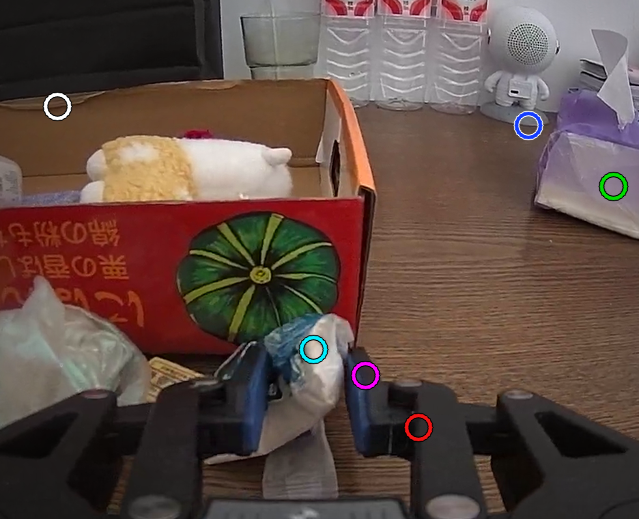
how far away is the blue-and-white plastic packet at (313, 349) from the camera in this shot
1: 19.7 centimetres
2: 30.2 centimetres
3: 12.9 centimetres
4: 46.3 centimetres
3: 12.9 centimetres

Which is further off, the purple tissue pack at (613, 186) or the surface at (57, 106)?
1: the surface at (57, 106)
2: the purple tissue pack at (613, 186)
1: the surface at (57, 106)

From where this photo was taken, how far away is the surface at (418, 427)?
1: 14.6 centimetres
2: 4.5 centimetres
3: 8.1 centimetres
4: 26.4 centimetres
3: 8.1 centimetres

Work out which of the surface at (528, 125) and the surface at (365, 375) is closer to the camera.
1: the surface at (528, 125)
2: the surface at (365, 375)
2: the surface at (365, 375)

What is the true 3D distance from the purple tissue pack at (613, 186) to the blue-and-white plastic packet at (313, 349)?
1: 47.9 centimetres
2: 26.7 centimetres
2: 26.7 centimetres

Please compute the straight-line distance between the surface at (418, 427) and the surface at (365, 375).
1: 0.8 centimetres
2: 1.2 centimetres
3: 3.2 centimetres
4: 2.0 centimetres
3: 3.2 centimetres

